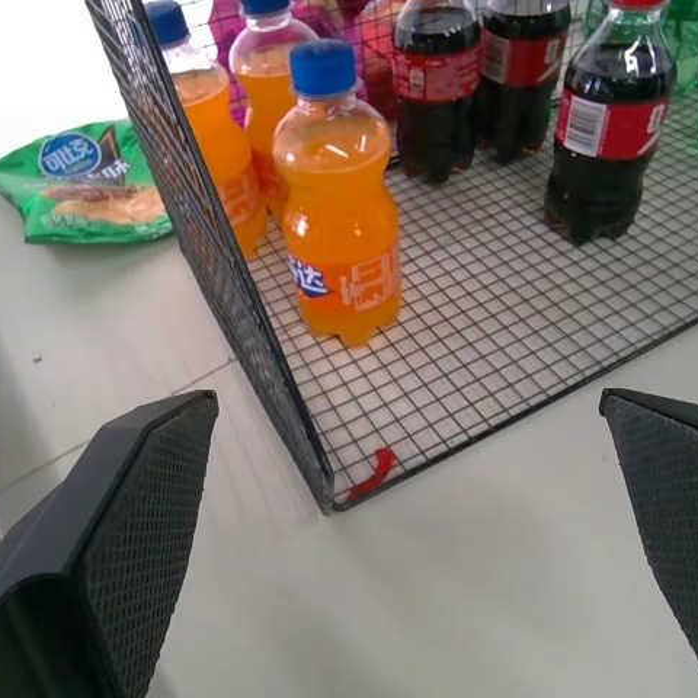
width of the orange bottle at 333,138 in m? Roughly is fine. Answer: ~0.05m
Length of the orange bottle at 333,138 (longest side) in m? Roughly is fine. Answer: ~0.16m
